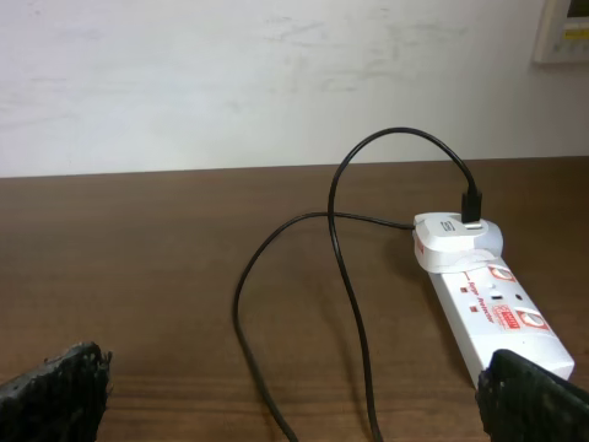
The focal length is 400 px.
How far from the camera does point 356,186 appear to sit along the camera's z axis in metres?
0.554

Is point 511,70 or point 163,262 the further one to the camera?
point 511,70

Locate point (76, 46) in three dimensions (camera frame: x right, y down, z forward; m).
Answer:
(-0.294, -0.237, 0.537)

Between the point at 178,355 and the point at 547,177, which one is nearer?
the point at 178,355

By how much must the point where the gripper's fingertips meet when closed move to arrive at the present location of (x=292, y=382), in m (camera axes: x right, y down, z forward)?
(-0.002, 0.081, 0.191)

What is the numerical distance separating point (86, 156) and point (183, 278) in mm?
344

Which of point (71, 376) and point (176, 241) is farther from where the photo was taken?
point (176, 241)

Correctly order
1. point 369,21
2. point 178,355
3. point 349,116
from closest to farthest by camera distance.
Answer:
point 178,355
point 369,21
point 349,116

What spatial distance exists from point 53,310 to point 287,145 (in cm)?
37.8

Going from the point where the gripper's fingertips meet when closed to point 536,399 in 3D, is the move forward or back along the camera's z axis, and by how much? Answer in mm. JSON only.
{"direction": "back", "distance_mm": 20}

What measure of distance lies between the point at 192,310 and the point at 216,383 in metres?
0.085

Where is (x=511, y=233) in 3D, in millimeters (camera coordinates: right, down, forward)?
(240, 14, 436)

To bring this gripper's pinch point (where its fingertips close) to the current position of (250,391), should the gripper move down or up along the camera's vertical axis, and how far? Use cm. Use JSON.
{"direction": "down", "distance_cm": 8.5}

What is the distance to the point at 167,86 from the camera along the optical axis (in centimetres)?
56.4

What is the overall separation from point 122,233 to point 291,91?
0.978 feet

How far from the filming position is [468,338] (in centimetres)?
28.4

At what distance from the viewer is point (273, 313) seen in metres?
0.347

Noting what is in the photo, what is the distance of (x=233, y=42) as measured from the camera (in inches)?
21.07

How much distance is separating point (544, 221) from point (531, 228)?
2.9 centimetres

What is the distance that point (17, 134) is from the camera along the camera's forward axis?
1.967 ft

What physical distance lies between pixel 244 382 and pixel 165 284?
0.485ft

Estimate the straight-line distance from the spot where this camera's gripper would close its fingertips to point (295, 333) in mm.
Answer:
238

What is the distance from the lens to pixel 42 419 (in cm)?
7.3

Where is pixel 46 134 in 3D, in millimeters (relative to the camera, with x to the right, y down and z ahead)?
(-374, -130, 599)

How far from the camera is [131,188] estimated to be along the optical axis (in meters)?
0.583

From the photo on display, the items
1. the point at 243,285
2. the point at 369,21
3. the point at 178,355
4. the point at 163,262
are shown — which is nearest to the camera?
the point at 178,355

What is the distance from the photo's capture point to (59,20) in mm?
522
